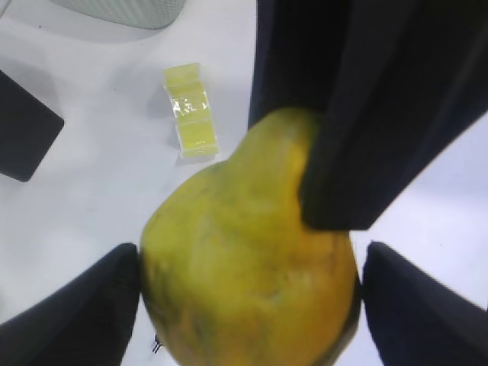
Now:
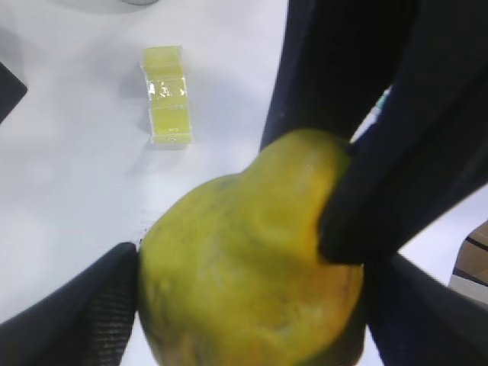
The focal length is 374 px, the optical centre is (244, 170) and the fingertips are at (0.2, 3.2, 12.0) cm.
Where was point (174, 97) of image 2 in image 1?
[198, 112]
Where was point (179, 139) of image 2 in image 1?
[206, 150]
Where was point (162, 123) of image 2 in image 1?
[189, 137]
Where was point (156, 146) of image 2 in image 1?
[186, 159]
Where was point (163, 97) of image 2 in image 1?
[188, 112]
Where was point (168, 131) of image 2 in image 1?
[195, 144]
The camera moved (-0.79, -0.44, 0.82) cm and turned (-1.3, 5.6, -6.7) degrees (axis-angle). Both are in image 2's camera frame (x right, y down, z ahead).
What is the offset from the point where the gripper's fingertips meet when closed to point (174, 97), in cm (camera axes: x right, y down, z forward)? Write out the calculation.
In image 1: (198, 112)
Lens distortion: small
Without the rotation = (198, 112) rotated by (1.3, -5.6, 6.7) degrees = (168, 95)
Disparity in x = 168 - 174 = -6 px, too small to triangulate
Depth: about 35.8 cm
Right of the camera = (x - centre x) * depth / focal length = (174 - 244) * 35.8 / 374 = -6.7 cm
Down from the camera = (y - centre y) * depth / focal length = (97 - 170) * 35.8 / 374 = -7.0 cm
From the fingertips = (right, down, depth) - fingertips = (-6.7, -7.0, 35.8) - (0.2, 3.2, 12.0) = (-6.9, -10.2, 23.8) cm
Between the fingers? no
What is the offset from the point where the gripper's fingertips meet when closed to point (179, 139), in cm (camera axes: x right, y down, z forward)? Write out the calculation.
In image 1: (206, 150)
Lens distortion: small
Without the rotation = (206, 150) rotated by (1.3, -5.6, 6.7) degrees = (172, 135)
Disparity in x = 172 - 179 = -7 px, too small to triangulate
Depth: about 35.1 cm
Right of the camera = (x - centre x) * depth / focal length = (179 - 244) * 35.1 / 374 = -6.1 cm
Down from the camera = (y - centre y) * depth / focal length = (139 - 170) * 35.1 / 374 = -2.9 cm
From the fingertips = (right, down, depth) - fingertips = (-6.1, -2.9, 35.1) - (0.2, 3.2, 12.0) = (-6.3, -6.1, 23.1) cm
Between the fingers? no
